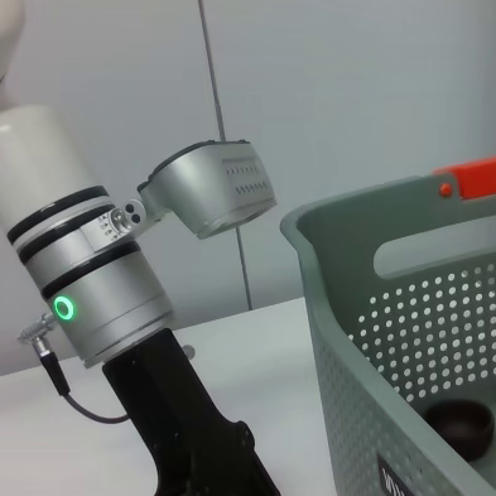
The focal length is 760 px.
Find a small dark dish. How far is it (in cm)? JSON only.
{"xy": [463, 422], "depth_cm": 53.1}
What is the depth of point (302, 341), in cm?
70.8
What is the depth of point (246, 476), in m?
0.415
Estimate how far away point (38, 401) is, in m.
0.665
